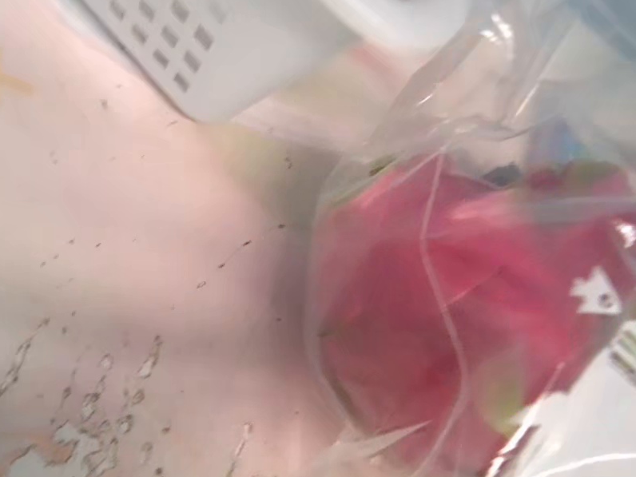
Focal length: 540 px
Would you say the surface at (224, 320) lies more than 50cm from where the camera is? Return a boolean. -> False
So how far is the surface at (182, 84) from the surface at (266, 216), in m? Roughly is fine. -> Around 0.06m
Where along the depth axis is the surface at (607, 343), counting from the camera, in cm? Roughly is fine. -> Around 16cm
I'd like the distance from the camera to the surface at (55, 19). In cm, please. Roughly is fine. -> Around 21cm
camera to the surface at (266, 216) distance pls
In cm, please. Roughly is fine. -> Around 24cm
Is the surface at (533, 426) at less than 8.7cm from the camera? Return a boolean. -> False
